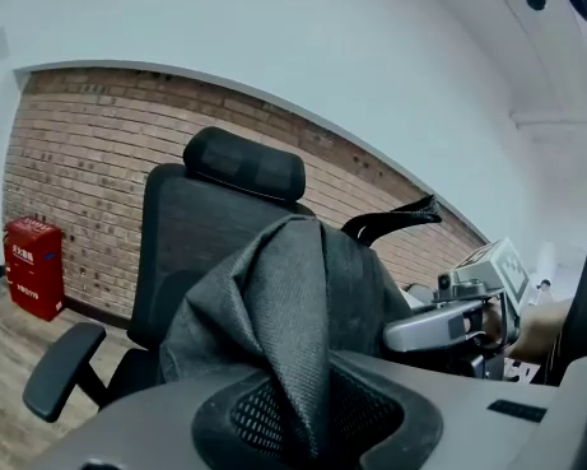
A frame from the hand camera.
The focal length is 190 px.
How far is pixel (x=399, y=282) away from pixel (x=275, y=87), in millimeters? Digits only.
1447
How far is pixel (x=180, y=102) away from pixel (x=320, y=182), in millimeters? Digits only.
818
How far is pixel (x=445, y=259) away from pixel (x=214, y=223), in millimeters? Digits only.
1767
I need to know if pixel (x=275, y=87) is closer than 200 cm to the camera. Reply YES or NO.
YES
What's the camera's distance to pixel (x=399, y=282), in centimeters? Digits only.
130.8
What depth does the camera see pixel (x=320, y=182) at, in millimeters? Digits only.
1026
